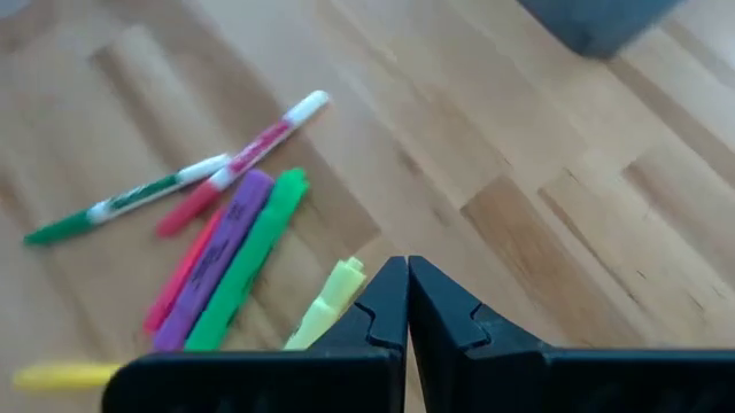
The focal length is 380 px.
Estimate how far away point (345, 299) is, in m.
0.213
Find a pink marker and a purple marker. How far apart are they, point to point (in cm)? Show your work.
Pink marker: pixel (273, 135), depth ≈ 23.8 cm
Purple marker: pixel (254, 191), depth ≈ 22.4 cm
Offset in the image plane ≈ 3.7 cm
Depth offset = 23.8 - 22.4 = 1.4 cm
Straight-line distance = √(offset in the image plane² + depth offset²) = √(3.7² + 1.4²) = 4.0 cm
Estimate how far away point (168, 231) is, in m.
0.234
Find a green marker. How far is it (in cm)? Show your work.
Position in the image: (116, 205)
Edges: (32, 243), (228, 156)
Size in the image = √((228 - 32)² + (243 - 156)²) = 214 px
Physical size ≈ 13.8 cm
Distance = focal length · physical size / size in the image = 380 · 13.8 / 214 = 24.5 cm
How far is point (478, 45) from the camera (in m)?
0.246
